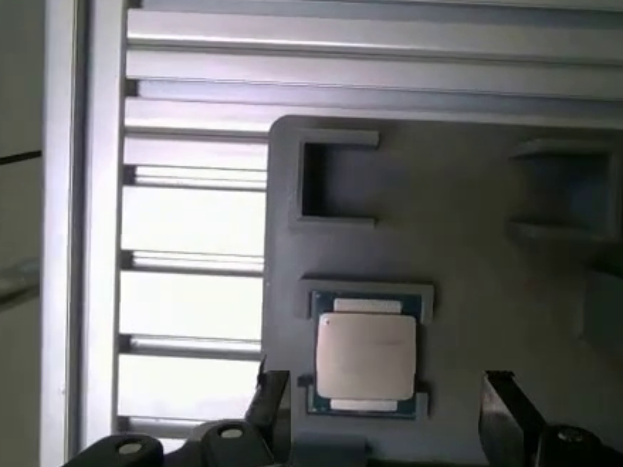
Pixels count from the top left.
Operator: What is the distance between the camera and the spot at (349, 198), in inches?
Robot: About 9.8 in.
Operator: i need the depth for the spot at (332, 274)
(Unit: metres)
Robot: Roughly 0.251 m.
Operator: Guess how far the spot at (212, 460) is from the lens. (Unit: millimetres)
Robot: It's roughly 102 mm from the lens.
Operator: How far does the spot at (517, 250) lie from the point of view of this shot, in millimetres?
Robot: 246 mm or so.
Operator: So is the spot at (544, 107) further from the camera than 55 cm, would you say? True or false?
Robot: false
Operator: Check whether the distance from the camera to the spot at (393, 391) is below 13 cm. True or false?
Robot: false
